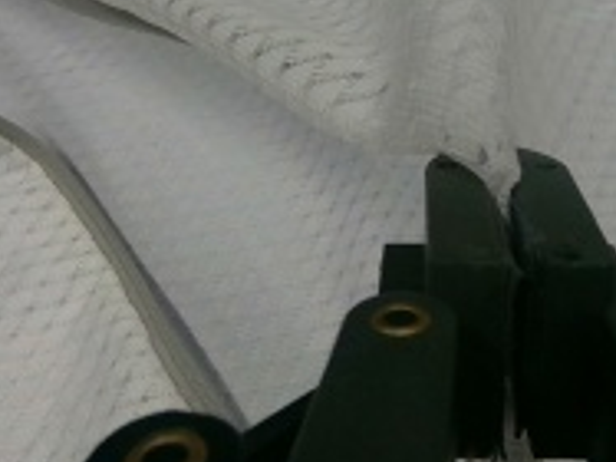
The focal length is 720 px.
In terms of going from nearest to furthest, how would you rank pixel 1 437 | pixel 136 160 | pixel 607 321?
pixel 607 321 → pixel 1 437 → pixel 136 160

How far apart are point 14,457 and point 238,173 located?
0.277 feet

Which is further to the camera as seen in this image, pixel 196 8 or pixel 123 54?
pixel 123 54

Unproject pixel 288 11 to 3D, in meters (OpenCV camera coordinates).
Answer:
(-0.006, -0.067, 0.217)

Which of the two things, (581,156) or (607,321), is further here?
(581,156)

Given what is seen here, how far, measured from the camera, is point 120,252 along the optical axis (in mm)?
197

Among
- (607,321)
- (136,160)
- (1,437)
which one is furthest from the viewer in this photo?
(136,160)

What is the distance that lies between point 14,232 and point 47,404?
49 mm

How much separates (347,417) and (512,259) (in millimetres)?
31

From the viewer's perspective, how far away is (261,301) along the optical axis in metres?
0.19

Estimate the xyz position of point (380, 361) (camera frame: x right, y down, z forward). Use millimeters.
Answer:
(7, 12, 68)

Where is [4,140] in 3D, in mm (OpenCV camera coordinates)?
(-84, -26, 216)

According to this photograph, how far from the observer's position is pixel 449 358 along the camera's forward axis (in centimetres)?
6.7

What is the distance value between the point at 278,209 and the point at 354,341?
5.01 inches

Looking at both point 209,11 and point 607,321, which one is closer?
point 607,321

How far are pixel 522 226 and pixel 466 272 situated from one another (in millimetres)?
12

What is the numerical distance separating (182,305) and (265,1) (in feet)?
0.32

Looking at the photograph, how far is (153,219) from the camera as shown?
7.92 inches

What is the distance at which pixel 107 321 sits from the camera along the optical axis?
0.19 m

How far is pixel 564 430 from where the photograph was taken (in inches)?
3.08

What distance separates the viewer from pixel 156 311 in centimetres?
18.7

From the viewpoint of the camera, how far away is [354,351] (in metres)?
0.07

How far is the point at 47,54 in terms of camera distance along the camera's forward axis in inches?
9.06
